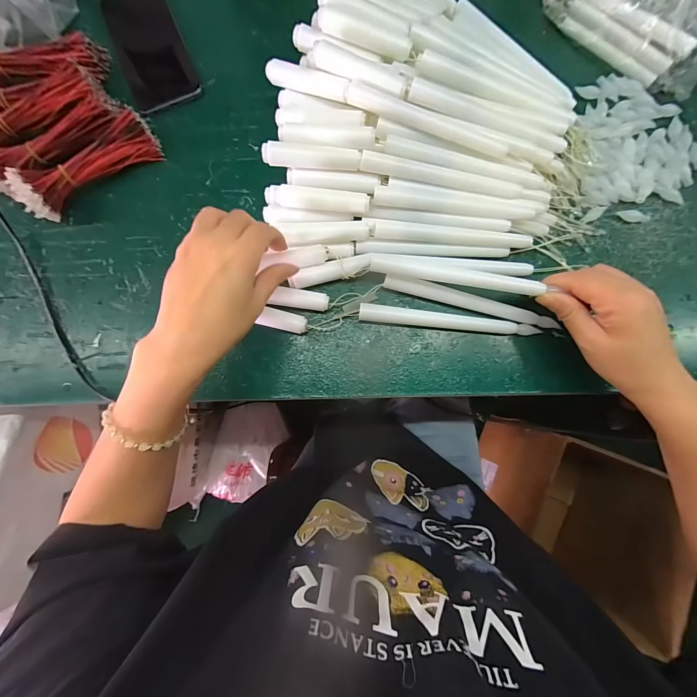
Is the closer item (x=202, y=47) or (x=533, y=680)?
(x=533, y=680)

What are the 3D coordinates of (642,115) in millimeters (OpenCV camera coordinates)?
(299, -237, 319)

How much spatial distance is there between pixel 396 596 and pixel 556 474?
768mm

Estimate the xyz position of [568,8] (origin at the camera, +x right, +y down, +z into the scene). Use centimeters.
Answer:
(22.8, -35.3, 32.5)

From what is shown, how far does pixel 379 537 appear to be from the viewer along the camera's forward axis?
0.29 metres

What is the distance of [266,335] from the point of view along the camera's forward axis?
0.31 m

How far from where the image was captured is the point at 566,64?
0.34m

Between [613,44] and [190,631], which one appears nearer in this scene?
[190,631]

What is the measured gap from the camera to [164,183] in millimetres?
333

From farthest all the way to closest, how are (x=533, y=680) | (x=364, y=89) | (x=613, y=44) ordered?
(x=613, y=44)
(x=364, y=89)
(x=533, y=680)

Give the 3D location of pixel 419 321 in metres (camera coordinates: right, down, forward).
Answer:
(0.071, -0.027, 0.310)

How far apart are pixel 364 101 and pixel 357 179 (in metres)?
0.06

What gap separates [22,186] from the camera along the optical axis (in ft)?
0.96

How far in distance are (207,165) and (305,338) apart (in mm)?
216

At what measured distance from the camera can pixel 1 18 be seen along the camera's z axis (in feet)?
1.03

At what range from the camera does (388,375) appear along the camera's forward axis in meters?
0.30

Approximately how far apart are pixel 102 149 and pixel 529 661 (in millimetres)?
541

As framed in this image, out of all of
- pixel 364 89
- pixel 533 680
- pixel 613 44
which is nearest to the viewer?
pixel 533 680

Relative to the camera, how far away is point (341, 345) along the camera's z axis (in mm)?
311

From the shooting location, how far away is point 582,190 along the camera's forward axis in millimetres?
316

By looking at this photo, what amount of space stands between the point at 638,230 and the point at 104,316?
549 millimetres

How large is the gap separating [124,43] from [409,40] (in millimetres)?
401

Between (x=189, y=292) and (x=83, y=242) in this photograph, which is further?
(x=83, y=242)
